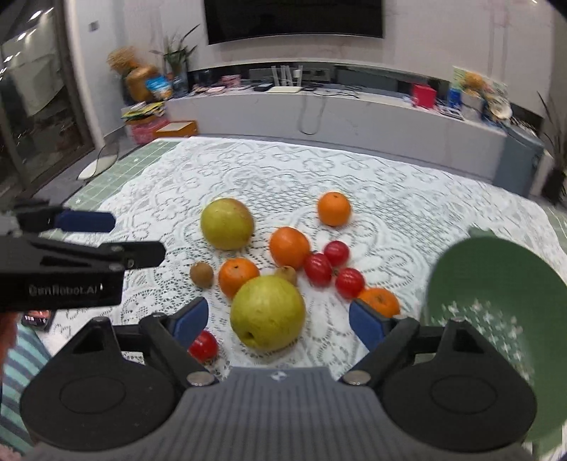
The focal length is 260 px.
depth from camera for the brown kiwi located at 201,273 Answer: 27.6 centimetres, roughly.
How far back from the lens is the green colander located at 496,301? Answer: It's roughly 21.4 centimetres from the lens.
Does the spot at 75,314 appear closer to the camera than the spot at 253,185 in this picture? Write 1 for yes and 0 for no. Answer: 1
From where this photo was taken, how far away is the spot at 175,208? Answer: It's roughly 40.5 centimetres from the lens.
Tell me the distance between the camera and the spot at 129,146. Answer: Looks like 191.8 centimetres.
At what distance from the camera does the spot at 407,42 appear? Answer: Approximately 111.1 centimetres.
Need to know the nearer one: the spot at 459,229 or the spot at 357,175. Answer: The spot at 459,229 is closer to the camera.
